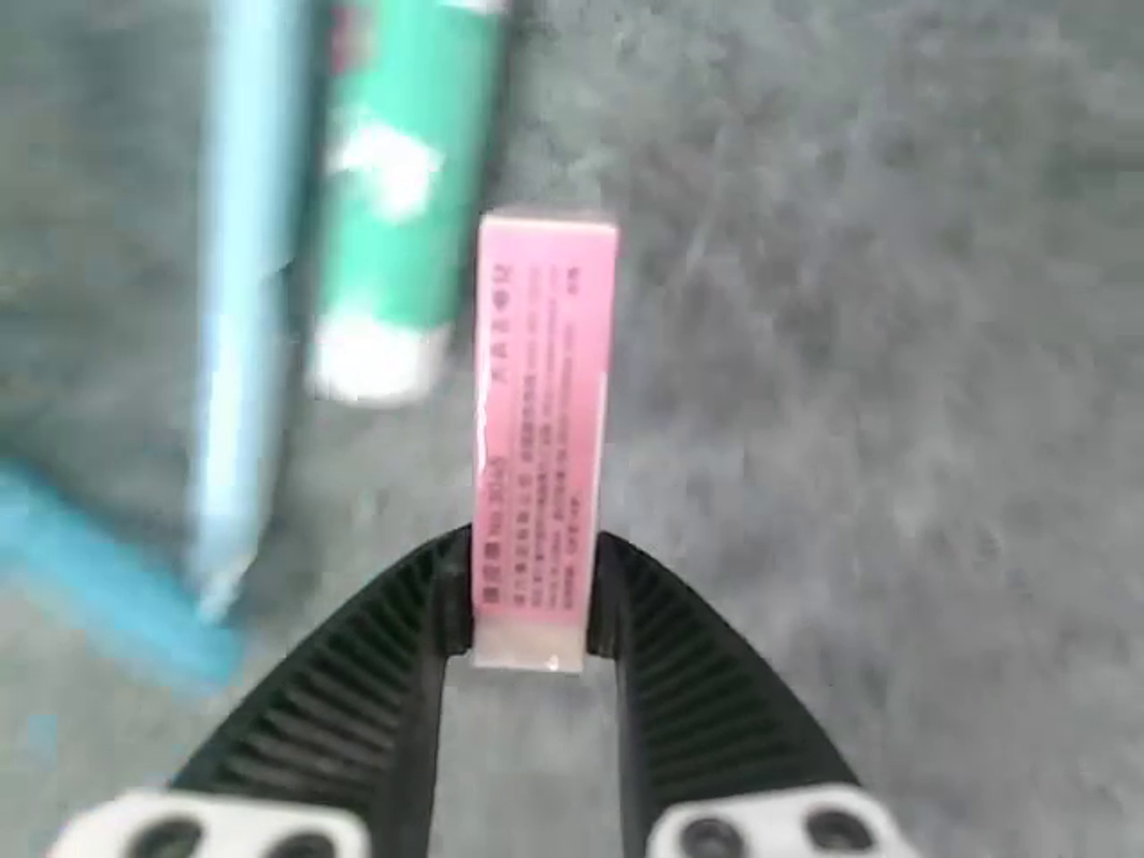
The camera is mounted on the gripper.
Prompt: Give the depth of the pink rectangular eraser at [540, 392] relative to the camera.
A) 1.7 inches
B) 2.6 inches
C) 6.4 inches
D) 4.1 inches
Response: D

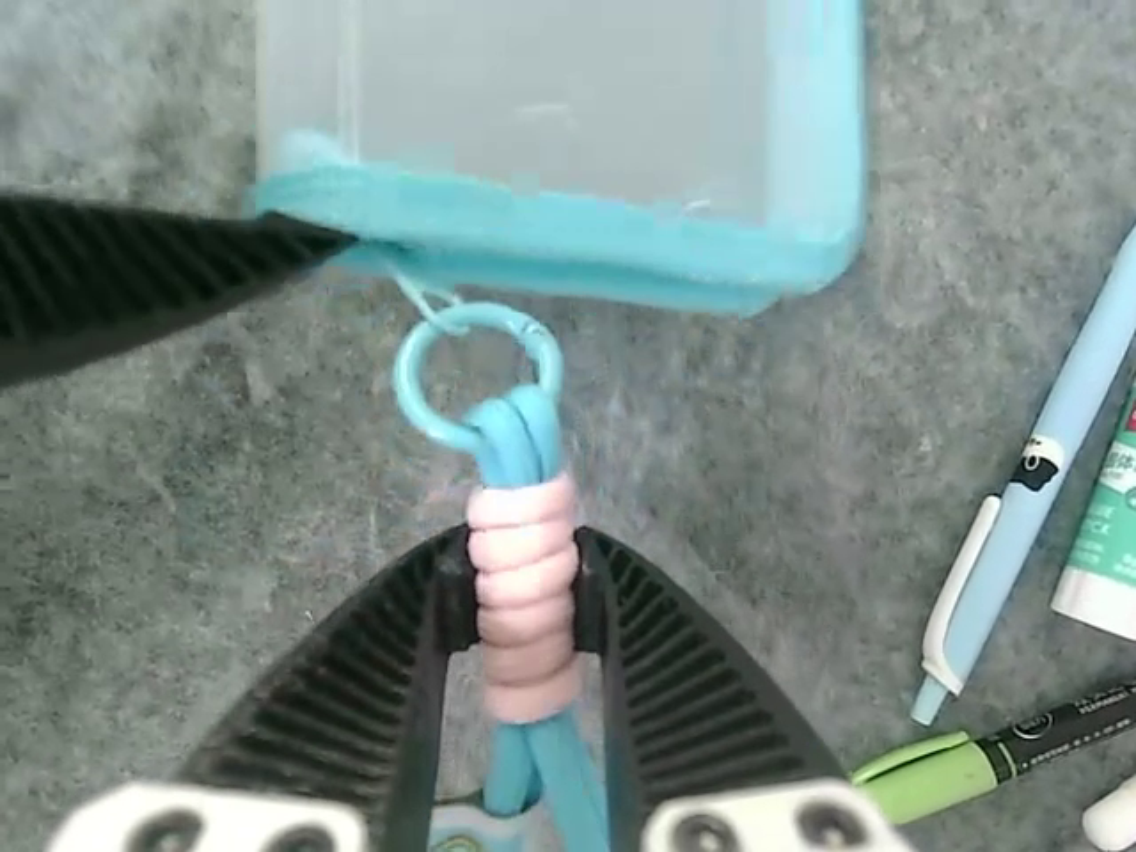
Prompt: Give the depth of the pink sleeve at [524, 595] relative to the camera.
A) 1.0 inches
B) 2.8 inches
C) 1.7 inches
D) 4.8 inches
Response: D

